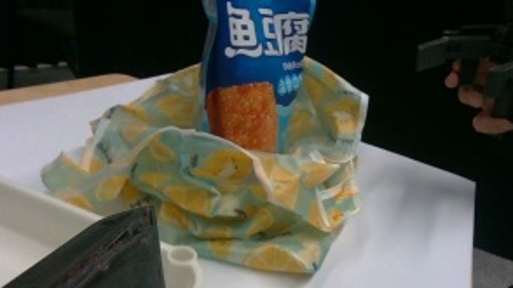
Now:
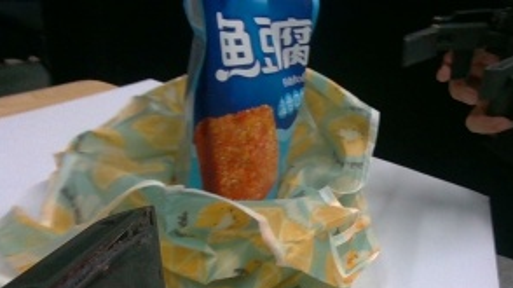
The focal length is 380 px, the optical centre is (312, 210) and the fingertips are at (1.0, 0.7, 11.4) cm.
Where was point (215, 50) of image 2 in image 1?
[225, 31]
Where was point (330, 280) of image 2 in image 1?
[314, 221]
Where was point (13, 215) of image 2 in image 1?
[61, 159]
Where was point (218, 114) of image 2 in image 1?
[226, 85]
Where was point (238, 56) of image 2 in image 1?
[243, 38]
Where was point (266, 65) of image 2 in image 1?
[267, 48]
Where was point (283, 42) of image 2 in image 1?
[284, 32]
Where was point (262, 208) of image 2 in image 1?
[258, 154]
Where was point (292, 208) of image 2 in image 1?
[283, 160]
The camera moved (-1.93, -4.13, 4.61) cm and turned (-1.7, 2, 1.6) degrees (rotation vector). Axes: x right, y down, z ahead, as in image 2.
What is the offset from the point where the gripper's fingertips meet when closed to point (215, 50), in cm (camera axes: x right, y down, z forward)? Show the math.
Same point in image 1: (225, 31)
Lens distortion: small
Corrected for the turn = (225, 31) rotated by (1.7, -2, -1.6) degrees = (204, 18)
Shift in y = 18 − 50 = -32 px
Pixels from centre = 18 − 210 = -192 px
Depth = (focal length × move down − pixels from centre × move ahead) ÷ shift = (380 × (-4.13) − (-192) × 4.61) ÷ (-32) = (-1569.4 − (-885.12)) ÷ (-32) = -684.28 ÷ (-32) = 21.4 cm
Right of the camera = (x − centre x) × depth ÷ focal length = (215 − 312) × 21.4 ÷ 380 = -5.5 cm
Down from the camera = (y − centre y) × depth ÷ focal length = (50 − 210) × 21.4 ÷ 380 = -9.0 cm
Offset = (right, down, depth) − fingertips = (-5.5, -9.0, 21.4) − (1.0, 0.7, 11.4) = (-6.5, -9.7, 10.0) cm
Between the fingers? no
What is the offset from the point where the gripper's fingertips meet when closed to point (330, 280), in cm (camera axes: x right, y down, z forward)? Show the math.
Same point in image 1: (314, 221)
Lens distortion: small
Corrected for the turn = (314, 221) rotated by (1.7, -2, -1.6) degrees = (301, 210)
Shift in y = 210 − 280 = -70 px
Pixels from centre = 210 − 210 = 0 px
Depth = (focal length × move down − pixels from centre × move ahead) ÷ shift = (380 × (-4.13) − 0 × 4.61) ÷ (-70) = (-1569.4 − 0) ÷ (-70) = -1569.4 ÷ (-70) = 22.4 cm
Right of the camera = (x − centre x) × depth ÷ focal length = (330 − 312) × 22.4 ÷ 380 = 1.1 cm
Down from the camera = (y − centre y) × depth ÷ focal length = (280 − 210) × 22.4 ÷ 380 = 4.1 cm
Offset = (right, down, depth) − fingertips = (1.1, 4.1, 22.4) − (1.0, 0.7, 11.4) = (0.1, 3.4, 11.0) cm
Between the fingers? no
